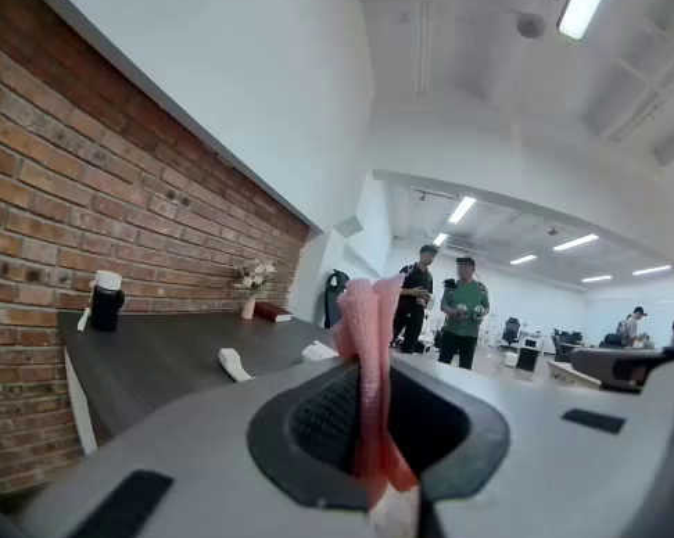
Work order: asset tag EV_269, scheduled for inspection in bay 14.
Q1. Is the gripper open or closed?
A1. The gripper is closed around a piece of pink material.

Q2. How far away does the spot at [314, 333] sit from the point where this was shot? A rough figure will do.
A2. 117 cm.

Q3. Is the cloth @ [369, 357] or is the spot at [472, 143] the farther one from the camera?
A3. The spot at [472, 143].

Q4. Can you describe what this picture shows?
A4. A gripper holds up a piece of pink material near a dark table against a wall, with people standing in a bright white office in the background.

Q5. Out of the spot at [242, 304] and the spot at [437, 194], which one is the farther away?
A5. The spot at [437, 194].

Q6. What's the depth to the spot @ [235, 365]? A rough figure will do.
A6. 56 cm.

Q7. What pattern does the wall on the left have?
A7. Reddish-brown brickwork with pale mortar lines

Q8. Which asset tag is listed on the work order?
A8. EV_269

